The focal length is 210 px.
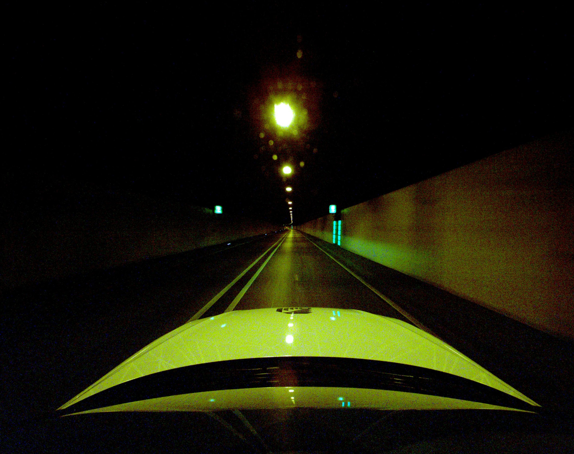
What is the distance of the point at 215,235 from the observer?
17268 millimetres

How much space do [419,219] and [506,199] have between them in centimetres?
232

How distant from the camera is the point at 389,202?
7569 millimetres

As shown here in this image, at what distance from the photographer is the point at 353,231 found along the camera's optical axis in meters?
12.0

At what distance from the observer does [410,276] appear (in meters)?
6.08

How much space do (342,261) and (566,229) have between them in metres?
7.33

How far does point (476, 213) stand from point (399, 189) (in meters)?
3.07

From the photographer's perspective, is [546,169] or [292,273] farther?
[292,273]

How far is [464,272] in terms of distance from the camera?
415 cm

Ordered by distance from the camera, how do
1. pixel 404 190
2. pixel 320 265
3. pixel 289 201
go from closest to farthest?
pixel 404 190
pixel 320 265
pixel 289 201

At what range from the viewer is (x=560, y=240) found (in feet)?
8.87

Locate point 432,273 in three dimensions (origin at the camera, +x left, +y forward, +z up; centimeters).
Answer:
(-338, 514, -114)

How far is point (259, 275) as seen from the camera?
269 inches

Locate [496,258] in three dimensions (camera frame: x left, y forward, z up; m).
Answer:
(-3.39, 3.54, -0.54)

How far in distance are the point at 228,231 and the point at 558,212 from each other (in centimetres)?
2028

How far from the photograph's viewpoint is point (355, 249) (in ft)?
37.3

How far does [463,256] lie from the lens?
13.8ft

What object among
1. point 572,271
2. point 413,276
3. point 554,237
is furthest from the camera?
point 413,276

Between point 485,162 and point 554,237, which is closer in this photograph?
point 554,237

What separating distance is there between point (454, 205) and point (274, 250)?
1132 centimetres

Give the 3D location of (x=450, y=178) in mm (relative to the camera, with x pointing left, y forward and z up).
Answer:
(-3450, 4650, 1003)

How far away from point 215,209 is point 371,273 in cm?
1339

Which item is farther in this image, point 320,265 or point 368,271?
point 320,265
